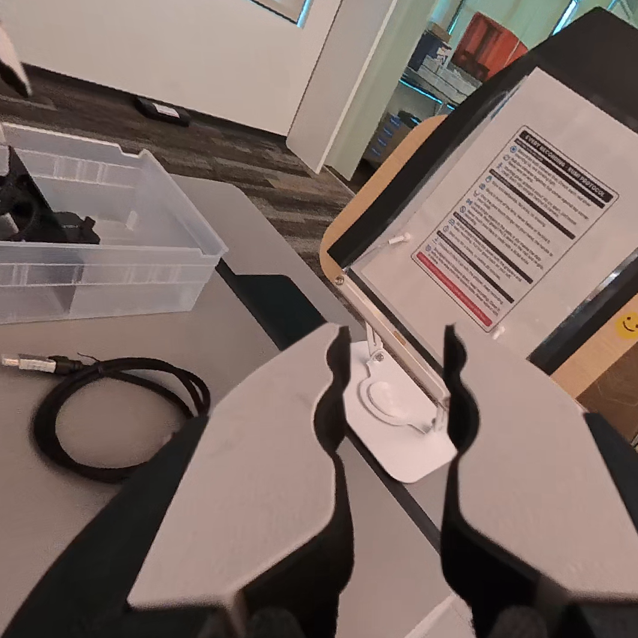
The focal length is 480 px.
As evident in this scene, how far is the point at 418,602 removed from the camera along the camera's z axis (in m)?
0.43

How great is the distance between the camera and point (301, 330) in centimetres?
70.1

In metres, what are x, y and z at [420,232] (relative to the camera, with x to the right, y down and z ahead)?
(0.119, -0.095, 0.532)

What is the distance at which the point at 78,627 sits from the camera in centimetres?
6.3

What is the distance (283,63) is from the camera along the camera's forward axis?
3.45 m

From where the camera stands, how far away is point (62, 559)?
0.07 meters

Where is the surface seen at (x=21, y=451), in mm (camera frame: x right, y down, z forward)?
(-225, 106, 420)

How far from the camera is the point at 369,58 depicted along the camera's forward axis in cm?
323.0

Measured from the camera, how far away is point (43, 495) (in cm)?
39.7

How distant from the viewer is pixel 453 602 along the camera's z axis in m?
0.44

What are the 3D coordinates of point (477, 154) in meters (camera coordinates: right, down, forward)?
(0.175, -0.175, 0.509)

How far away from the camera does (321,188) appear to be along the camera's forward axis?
11.360 feet
